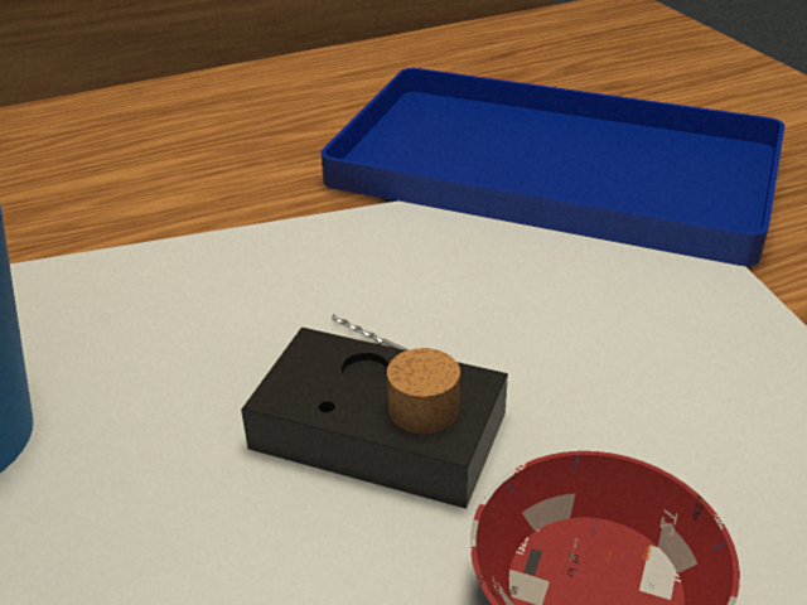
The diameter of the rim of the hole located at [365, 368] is 1.8 cm.
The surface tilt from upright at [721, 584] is 29°.
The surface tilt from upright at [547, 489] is 31°.
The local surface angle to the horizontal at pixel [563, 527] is 1°.
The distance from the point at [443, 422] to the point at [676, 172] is 25.0 cm.
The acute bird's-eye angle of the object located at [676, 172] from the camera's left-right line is 22°.
